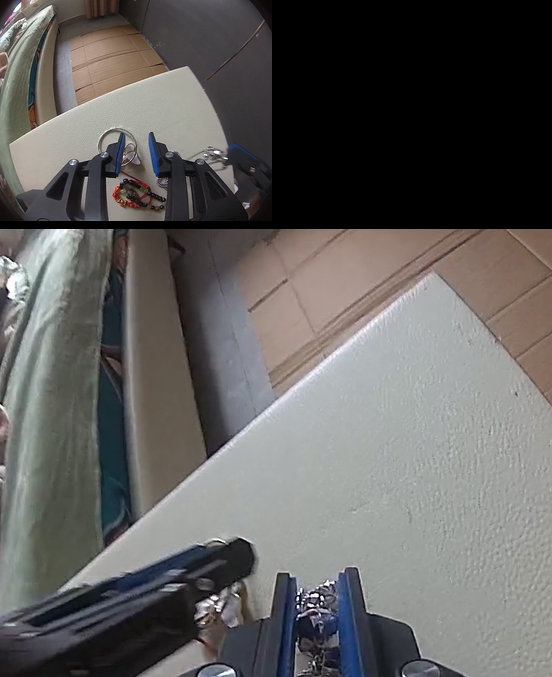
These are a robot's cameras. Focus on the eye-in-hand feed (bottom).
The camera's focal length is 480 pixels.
Please verify whether the lens is less than 3.1 inches from point [490, 624]. Reply YES or NO. NO.
What depth would a depth sensor at the camera report for point [53, 491]? Measure in inches. About 20.8 inches.
Tell me if point [68, 306] is nearer to the camera than 20 inches. Reply YES or NO. NO.
What depth would a depth sensor at the camera report for point [204, 485]? Measure in inches. About 11.2 inches.
Between point [522, 348] and point [449, 542], which is nearer the lens? Point [449, 542].
What's the 3D distance point [522, 348] to point [204, 485]? Measure in inches. About 22.3 inches.
